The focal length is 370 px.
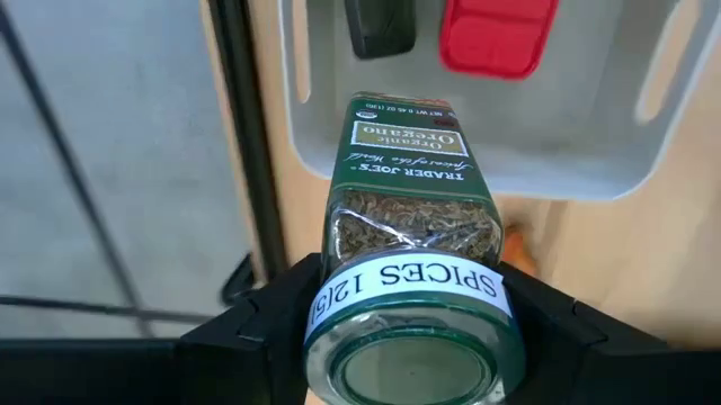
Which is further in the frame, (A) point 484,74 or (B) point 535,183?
(B) point 535,183

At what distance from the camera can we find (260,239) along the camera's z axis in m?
0.330

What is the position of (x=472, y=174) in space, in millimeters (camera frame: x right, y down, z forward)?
(30, -9, 102)

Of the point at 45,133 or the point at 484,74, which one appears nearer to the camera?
the point at 484,74

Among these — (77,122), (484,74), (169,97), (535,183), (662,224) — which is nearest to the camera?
(484,74)

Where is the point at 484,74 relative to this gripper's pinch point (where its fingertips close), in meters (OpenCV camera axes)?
(0.048, -0.082, 0.065)

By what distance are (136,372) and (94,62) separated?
1541 mm

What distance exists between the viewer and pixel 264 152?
293 mm

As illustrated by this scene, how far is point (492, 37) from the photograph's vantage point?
165 millimetres

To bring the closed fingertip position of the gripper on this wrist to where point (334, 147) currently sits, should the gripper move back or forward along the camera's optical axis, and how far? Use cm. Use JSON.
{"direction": "forward", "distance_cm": 14.2}

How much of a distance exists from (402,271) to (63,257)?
2160 mm

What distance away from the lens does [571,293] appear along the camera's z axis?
1.042ft

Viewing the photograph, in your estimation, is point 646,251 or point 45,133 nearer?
point 646,251

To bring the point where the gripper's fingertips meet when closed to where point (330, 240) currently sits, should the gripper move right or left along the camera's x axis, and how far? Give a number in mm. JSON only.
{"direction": "left", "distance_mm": 18}

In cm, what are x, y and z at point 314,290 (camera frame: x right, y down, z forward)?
(-1.2, 2.1, 8.9)

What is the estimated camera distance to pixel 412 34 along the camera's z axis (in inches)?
6.82

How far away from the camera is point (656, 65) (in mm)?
184

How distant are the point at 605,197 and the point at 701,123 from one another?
0.396 ft

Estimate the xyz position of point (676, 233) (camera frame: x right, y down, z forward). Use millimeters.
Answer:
(240, 21, 277)

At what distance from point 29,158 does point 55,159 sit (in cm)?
12.2

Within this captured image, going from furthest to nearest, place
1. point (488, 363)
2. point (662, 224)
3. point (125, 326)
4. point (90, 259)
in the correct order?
point (125, 326)
point (90, 259)
point (662, 224)
point (488, 363)

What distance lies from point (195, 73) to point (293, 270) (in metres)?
1.258

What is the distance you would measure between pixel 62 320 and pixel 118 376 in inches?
99.64

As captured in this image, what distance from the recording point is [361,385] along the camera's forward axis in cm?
7.7

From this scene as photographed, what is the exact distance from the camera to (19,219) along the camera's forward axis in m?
1.623

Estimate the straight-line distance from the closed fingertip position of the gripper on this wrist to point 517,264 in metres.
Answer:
0.229

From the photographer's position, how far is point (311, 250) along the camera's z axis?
0.344 m
